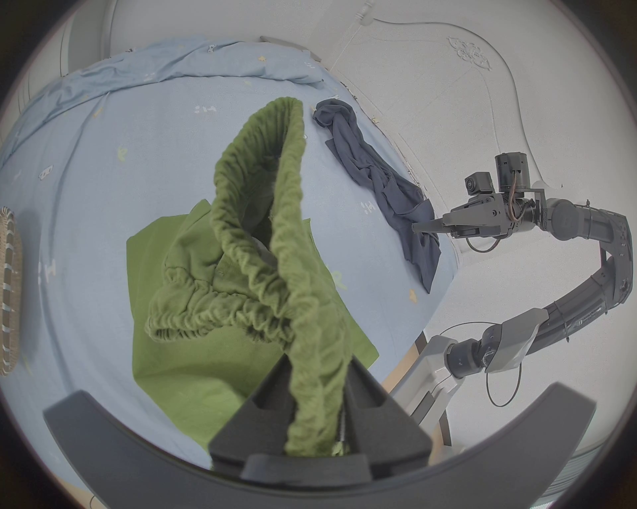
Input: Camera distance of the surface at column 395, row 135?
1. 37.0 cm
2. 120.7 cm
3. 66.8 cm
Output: 3
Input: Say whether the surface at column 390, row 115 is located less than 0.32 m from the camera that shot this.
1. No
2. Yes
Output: 1
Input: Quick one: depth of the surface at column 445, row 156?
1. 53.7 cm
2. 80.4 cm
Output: 1
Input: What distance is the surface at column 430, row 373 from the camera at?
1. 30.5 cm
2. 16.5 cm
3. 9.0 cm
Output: 1
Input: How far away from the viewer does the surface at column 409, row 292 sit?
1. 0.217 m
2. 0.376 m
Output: 2
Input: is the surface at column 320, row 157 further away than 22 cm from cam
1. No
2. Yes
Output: 2
